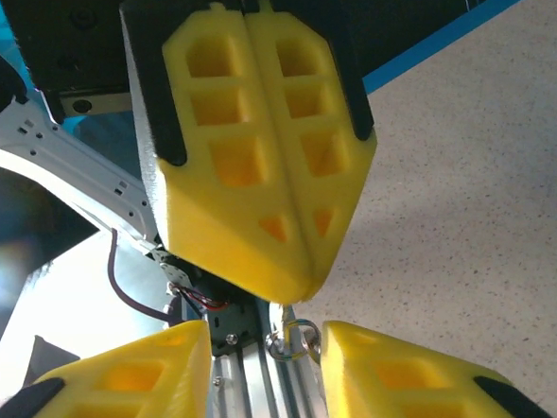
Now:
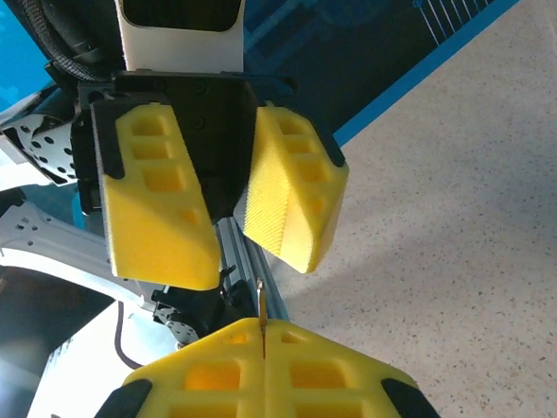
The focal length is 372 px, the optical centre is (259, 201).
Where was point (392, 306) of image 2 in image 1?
[387, 273]
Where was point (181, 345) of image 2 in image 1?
[173, 286]
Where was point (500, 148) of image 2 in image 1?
[517, 132]
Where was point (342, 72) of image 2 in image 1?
[365, 25]
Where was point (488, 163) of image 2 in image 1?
[502, 144]
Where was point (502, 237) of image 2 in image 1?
[505, 221]
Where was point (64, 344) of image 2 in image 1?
[44, 267]
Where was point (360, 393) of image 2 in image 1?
on the gripper
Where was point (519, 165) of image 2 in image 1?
[534, 151]
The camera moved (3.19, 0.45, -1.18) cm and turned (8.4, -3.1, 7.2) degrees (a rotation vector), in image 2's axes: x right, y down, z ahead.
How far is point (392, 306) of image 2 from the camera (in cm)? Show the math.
Same point in image 1: (387, 273)
Lens distortion: small
Without the rotation = (387, 273) rotated by (-8.4, 3.1, -7.2) degrees = (427, 314)
Disparity in x = 427 - 392 = 35 px
Pixels from centre = 427 - 259 = 168 px
Depth = (focal length * move right - pixels from centre * move ahead) / disparity = (372 * 3.19 - 168 * (-1.18)) / 35 = (1186.68 - (-198.24)) / 35 = 1384.92 / 35 = 39.6 cm
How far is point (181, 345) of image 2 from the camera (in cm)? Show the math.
Same point in image 1: (173, 286)
Lens distortion: small
Without the rotation = (173, 286) rotated by (-8.4, 3.1, -7.2) degrees = (206, 354)
Disparity in x = 206 - 181 = 25 px
Pixels from centre = 206 - 259 = -53 px
Depth = (focal length * move right - pixels from centre * move ahead) / disparity = (372 * 3.19 - (-53) * (-1.18)) / 25 = (1186.68 - 62.54) / 25 = 1124.14 / 25 = 45.0 cm
